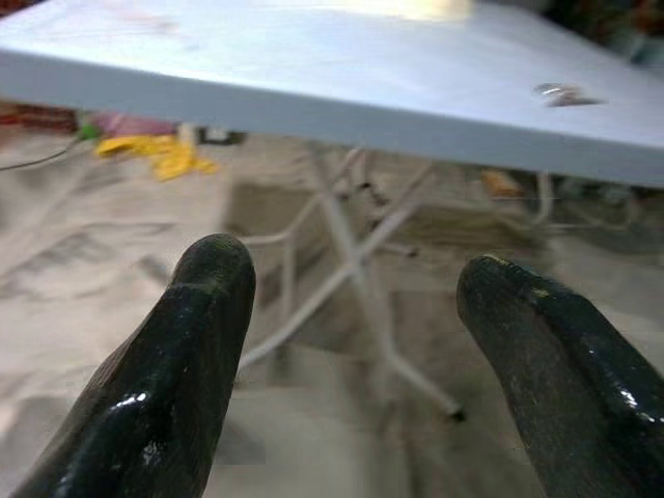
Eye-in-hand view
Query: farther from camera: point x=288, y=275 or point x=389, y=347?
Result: point x=288, y=275
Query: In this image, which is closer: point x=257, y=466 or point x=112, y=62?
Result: point x=112, y=62
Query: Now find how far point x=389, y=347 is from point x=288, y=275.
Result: 16.5 in
